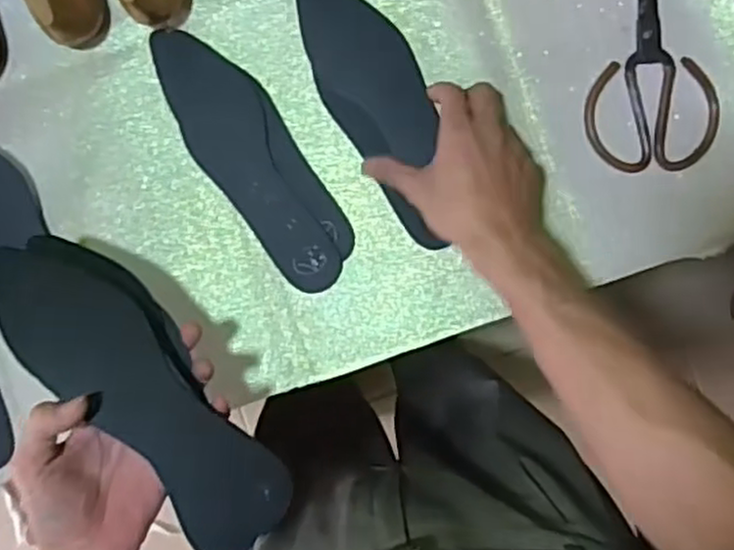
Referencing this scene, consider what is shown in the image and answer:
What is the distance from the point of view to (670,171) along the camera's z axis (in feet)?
1.995

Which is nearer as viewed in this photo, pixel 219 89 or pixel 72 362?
pixel 72 362

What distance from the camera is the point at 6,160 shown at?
634 mm

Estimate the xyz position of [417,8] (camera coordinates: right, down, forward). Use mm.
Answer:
(45, -239, 612)

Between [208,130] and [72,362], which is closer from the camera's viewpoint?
[72,362]

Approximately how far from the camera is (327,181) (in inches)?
24.96

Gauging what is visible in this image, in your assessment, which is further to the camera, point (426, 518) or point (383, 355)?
point (383, 355)

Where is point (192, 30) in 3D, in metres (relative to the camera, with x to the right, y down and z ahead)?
(-0.159, -0.223, 0.622)

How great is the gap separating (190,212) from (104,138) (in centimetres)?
10.6

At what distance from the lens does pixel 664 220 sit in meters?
0.612

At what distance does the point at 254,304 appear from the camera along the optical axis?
2.115ft

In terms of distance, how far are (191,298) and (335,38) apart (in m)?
0.267

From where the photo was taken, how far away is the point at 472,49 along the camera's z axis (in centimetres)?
61.0

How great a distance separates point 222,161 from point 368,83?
147 millimetres

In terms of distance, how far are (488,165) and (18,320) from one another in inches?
14.56

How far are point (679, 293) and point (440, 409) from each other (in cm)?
67.0

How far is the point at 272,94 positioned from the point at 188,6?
11.5 cm

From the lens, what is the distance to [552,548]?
504 millimetres

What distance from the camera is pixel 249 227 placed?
633mm

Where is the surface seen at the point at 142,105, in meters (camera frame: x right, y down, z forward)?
(-0.205, -0.157, 0.633)

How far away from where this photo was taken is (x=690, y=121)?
60.6cm
